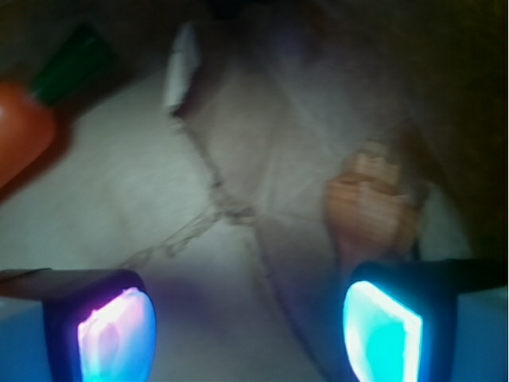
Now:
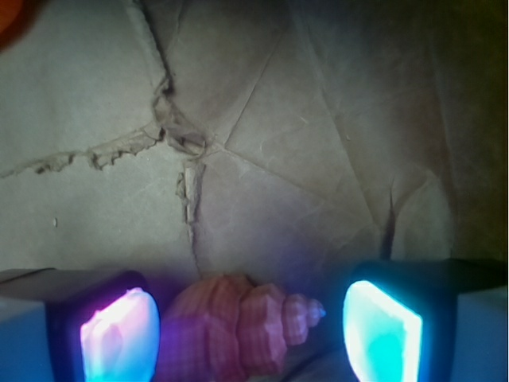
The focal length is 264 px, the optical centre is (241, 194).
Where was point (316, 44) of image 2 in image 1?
[312, 111]
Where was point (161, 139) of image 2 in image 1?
[217, 219]
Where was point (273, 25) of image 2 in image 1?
[276, 105]
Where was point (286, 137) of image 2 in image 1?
[312, 188]
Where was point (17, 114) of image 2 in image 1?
[92, 230]
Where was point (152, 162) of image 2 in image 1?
[215, 239]
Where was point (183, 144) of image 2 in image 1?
[236, 218]
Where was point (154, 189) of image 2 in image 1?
[223, 259]
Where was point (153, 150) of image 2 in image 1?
[213, 229]
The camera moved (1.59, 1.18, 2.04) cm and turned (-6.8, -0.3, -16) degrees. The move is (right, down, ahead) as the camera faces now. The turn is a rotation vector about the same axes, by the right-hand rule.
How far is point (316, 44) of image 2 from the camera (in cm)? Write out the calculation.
Same point in image 1: (312, 111)
Lens distortion: small
Without the rotation = (312, 111) rotated by (6.8, 0.3, 16) degrees = (342, 100)
Disparity in y = 100 − 44 = 56 px
Pixels from centre = 100 − 194 = -94 px
Depth = (focal length × move down − pixels from centre × move ahead) ÷ disparity = (264 × 1.18 − (-94) × 2.04) ÷ 56 = (311.52 − (-191.76)) ÷ 56 = 503.28 ÷ 56 = 9.0 cm
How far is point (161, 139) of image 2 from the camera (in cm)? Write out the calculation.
Same point in image 1: (217, 219)
Lens distortion: small
Without the rotation = (217, 219) rotated by (6.8, 0.3, 16) degrees = (217, 181)
Disparity in x = 217 − 161 = 56 px
Pixels from centre = 217 − 241 = -24 px
Depth = (focal length × move right − pixels from centre × move ahead) ÷ disparity = (264 × 1.59 − (-24) × 2.04) ÷ 56 = (419.76 − (-48.96)) ÷ 56 = 468.72 ÷ 56 = 8.4 cm
